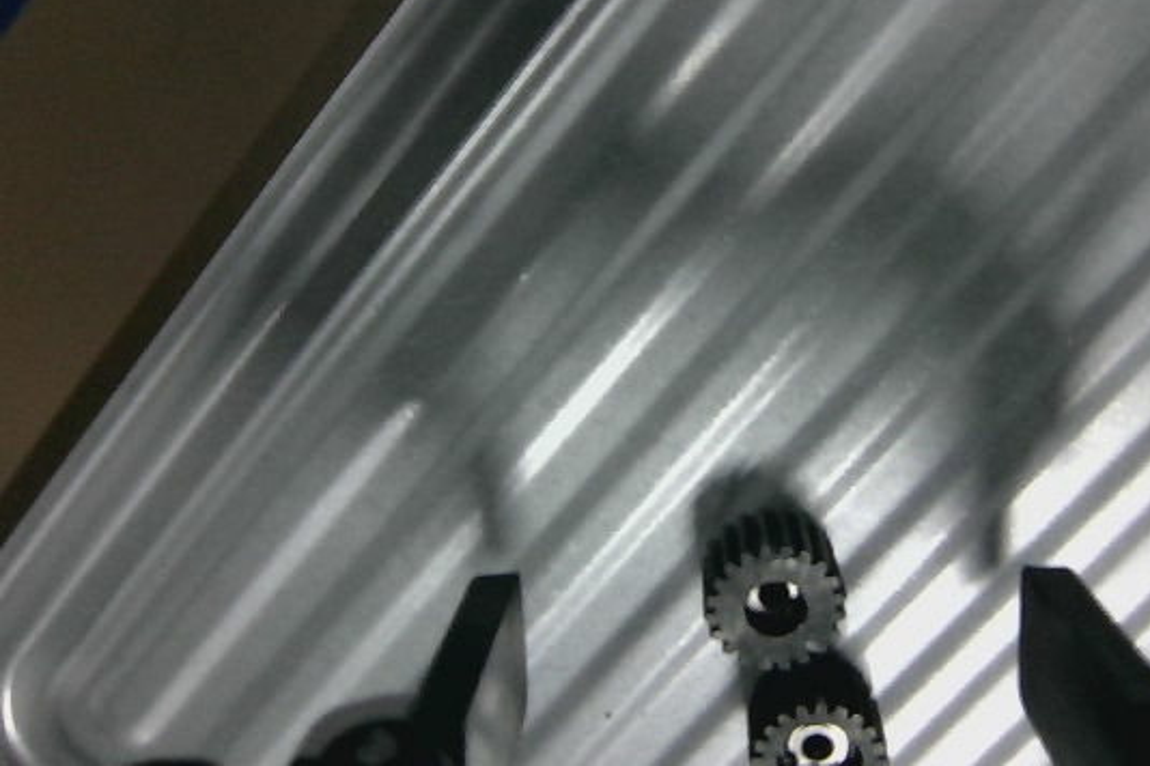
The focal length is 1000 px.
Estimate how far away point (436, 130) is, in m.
0.149
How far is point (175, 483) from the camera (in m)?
0.162
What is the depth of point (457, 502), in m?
0.162
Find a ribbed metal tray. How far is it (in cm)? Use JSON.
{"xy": [864, 130], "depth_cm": 14.8}
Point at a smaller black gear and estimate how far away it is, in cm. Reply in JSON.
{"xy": [772, 582], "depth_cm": 15.5}
